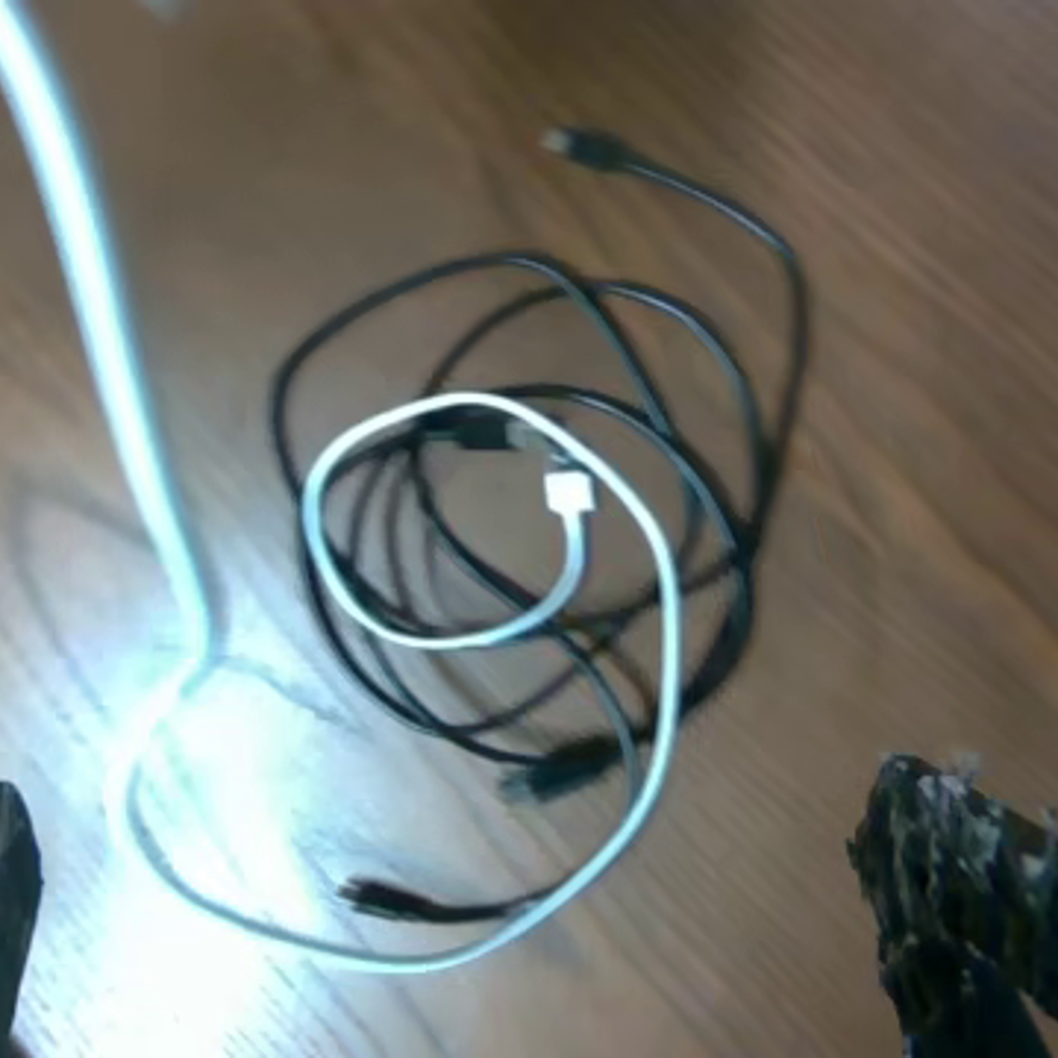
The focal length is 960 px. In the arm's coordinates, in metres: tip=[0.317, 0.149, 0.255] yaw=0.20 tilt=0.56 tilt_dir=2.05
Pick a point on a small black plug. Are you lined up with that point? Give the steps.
Small black plug: pixel (580, 762)
Going straight down, the gripper lands at: (546, 694)
Gap right in the image ≈ 0.012 m
Gap up in the image ≈ -0.024 m
Image right, in the arm's axes = (cos(yaw), sin(yaw)) = (cos(0.20), sin(0.20)) = (0.980, 0.199)
Image up, in the arm's axes = (-sin(yaw), cos(yaw)) = (-0.199, 0.980)
Move = gap right × image right + gap up × image up = 0.012 × (0.980, 0.199) + (-0.024) × (-0.199, 0.980) = (0.017, -0.021) m
Target = tip + move = (0.317, 0.149) + (0.017, -0.021) = (0.334, 0.128) m
Length of the move = √(0.017² + (-0.021)²) = 0.027 m
Lined up (within 0.02 m)? 0.027 ≥ 0.02, so no
